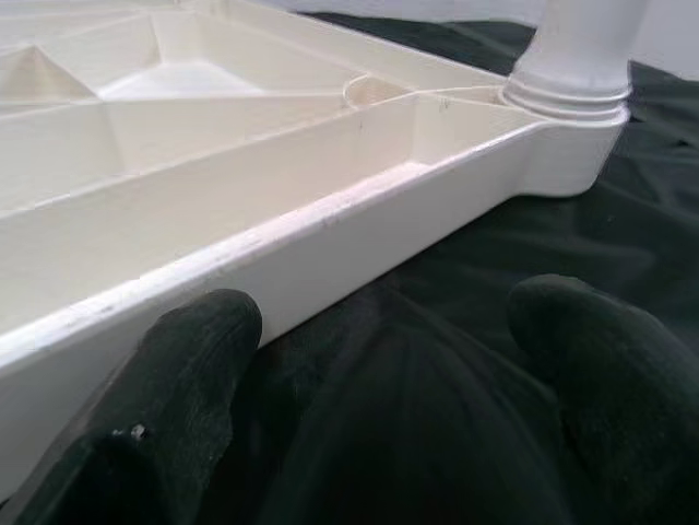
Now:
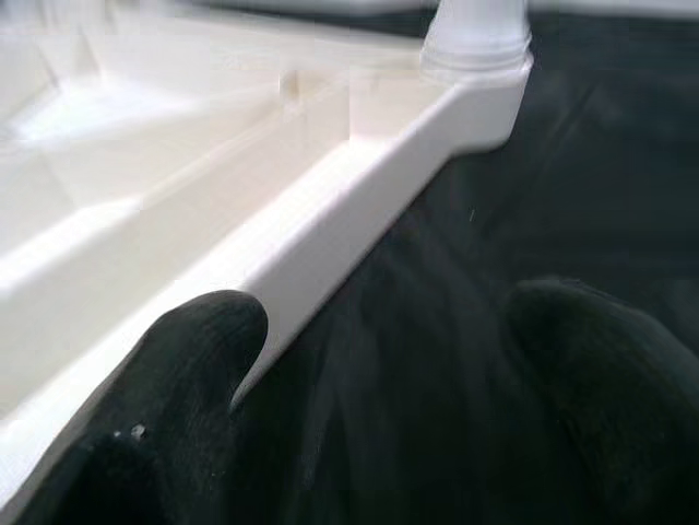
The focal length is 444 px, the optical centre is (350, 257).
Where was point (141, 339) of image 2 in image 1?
on the gripper
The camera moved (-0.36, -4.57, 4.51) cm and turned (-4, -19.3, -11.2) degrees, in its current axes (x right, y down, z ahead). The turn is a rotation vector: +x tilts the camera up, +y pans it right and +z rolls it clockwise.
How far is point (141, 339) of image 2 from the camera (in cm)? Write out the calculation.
Same point in image 1: it moves with the camera, so can't triangulate
Depth ~ 7.3 cm
